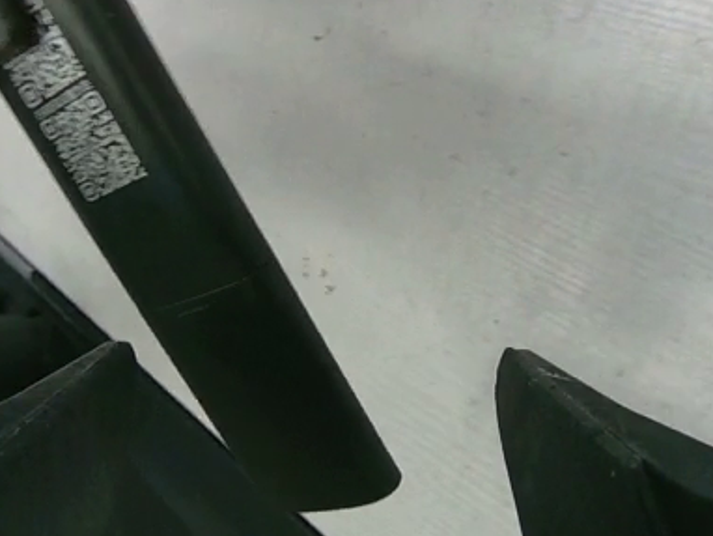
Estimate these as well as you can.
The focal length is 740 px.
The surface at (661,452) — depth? approx. 9.2 cm
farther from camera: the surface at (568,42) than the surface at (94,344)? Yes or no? no
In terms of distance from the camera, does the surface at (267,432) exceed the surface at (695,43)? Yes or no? no
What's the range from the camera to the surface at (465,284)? approx. 28.1 cm
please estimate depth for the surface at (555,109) approx. 25.0 cm
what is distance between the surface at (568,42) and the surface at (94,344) approx. 34.2 cm
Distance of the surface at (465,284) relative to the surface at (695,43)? approx. 11.2 cm
